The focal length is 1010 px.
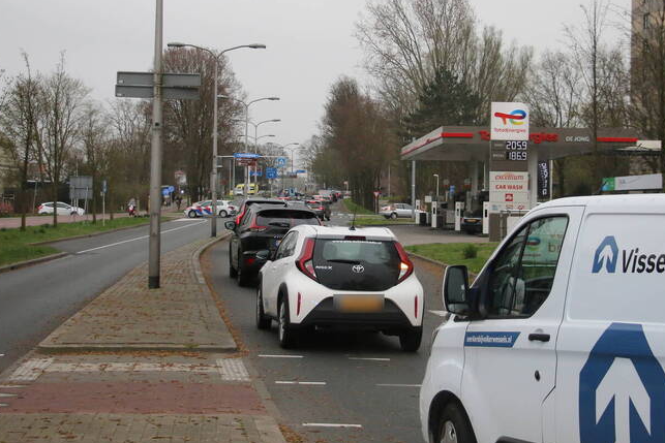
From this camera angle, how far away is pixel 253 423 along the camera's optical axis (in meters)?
7.91

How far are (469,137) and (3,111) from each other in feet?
68.7

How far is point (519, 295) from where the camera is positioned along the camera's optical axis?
568 cm

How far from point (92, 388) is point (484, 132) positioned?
39200 mm

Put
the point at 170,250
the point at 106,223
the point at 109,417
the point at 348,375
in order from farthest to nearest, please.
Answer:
the point at 106,223, the point at 170,250, the point at 348,375, the point at 109,417

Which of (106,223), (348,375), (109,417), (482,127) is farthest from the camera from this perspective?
(106,223)

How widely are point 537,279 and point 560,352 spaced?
549 mm

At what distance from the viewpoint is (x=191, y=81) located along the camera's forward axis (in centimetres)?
1938

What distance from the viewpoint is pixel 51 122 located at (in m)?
47.0

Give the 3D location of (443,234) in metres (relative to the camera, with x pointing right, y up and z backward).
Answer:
(5.42, -0.65, -49.47)

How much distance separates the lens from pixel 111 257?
32.2 meters

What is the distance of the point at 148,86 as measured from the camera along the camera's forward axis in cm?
1933

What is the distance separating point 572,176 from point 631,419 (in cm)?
7188

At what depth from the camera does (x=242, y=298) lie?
64.7 ft

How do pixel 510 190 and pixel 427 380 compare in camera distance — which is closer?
pixel 427 380

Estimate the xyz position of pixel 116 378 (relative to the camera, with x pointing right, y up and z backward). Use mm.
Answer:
(-2125, -1544, -10047)

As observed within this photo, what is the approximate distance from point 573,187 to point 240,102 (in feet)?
85.2

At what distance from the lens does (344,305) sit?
12372mm

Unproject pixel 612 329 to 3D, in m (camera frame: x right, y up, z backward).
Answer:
(1.31, -0.51, -4.73)

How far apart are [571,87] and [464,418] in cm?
6316

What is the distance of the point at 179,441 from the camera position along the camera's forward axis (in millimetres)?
7237

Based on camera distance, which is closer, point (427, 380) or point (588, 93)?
point (427, 380)

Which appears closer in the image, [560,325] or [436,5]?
[560,325]
